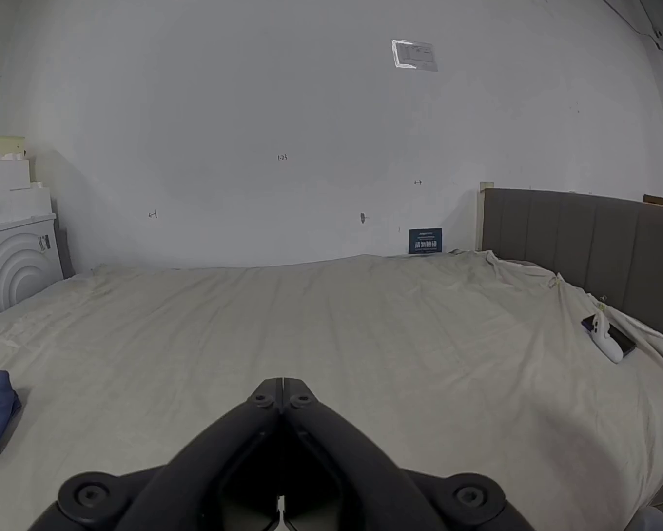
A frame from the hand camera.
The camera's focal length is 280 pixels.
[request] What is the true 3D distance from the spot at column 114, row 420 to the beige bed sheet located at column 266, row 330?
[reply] The distance from the spot at column 114, row 420 to the beige bed sheet located at column 266, row 330 is 35.9 centimetres.
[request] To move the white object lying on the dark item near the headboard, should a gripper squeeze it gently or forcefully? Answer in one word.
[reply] Gently
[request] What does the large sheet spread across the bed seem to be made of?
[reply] It seems to be made of soft woven fabric.
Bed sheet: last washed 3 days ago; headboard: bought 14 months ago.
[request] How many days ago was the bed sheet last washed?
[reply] The bed sheet was last washed 3 days ago.
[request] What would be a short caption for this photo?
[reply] Gripper facing a sheet-covered bed
